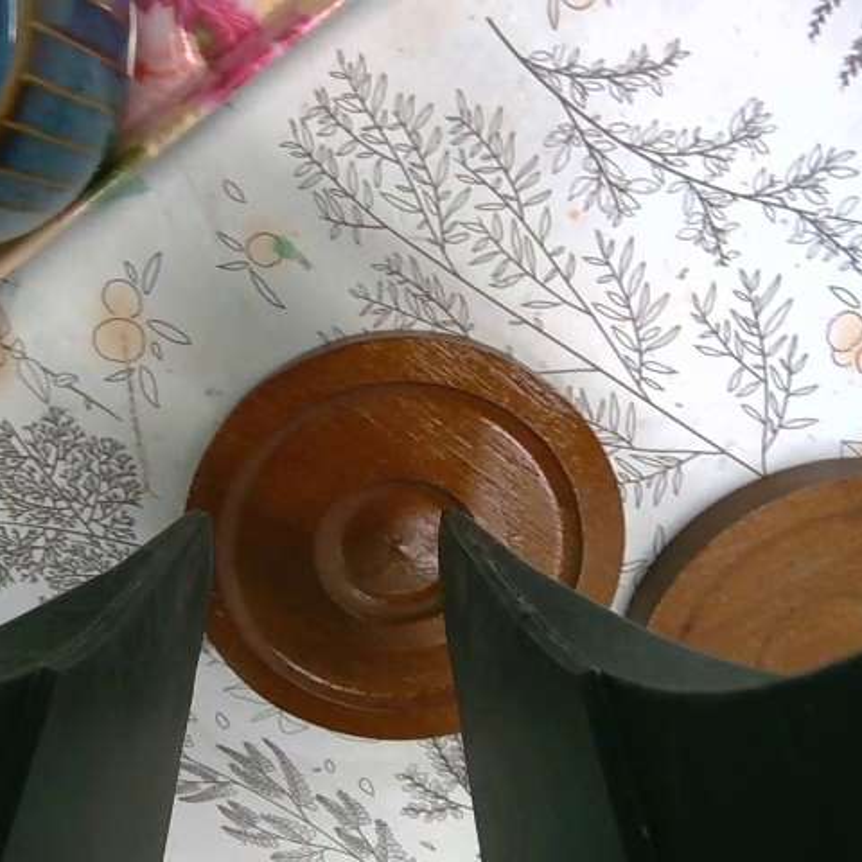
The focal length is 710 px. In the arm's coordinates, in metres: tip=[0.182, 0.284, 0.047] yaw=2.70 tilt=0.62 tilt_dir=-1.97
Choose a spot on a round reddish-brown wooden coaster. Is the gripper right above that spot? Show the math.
Round reddish-brown wooden coaster: pixel (327, 476)
Spot straight below the gripper: (329, 489)
Error right in the picture: about 0.000 m
Error up in the picture: about 0.003 m
Picture right, in the arm's axes = (cos(yaw), sin(yaw)) = (cos(2.70), sin(2.70)) = (-0.904, 0.427)
Picture up, in the arm's axes = (-sin(yaw), cos(yaw)) = (-0.427, -0.904)
Move = error right * picture right + error up * picture up = 0.000 * (-0.904, 0.427) + 0.003 * (-0.427, -0.904) = (-0.001, -0.003) m
New position = tip + move = (0.182, 0.284) + (-0.001, -0.003) = (0.181, 0.281) m
Length of the move = sqrt((-0.001)^2 + (-0.003)^2) = 0.003 m
Lined up (within 0.02 m)? 0.003 < 0.02, so yes
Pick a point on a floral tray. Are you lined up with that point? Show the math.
Floral tray: pixel (200, 45)
Spot straight below the gripper: (329, 489)
Error right in the picture: about -0.028 m
Error up in the picture: about 0.099 m
Picture right, in the arm's axes = (cos(yaw), sin(yaw)) = (cos(2.70), sin(2.70)) = (-0.904, 0.427)
Picture up, in the arm's axes = (-sin(yaw), cos(yaw)) = (-0.427, -0.904)
Move = error right * picture right + error up * picture up = -0.028 * (-0.904, 0.427) + 0.099 * (-0.427, -0.904) = (-0.017, -0.101) m
New position = tip + move = (0.182, 0.284) + (-0.017, -0.101) = (0.165, 0.183) m
Length of the move = sqrt((-0.017)^2 + (-0.101)^2) = 0.102 m
Lined up (within 0.02 m)? 0.102 >= 0.02, so no
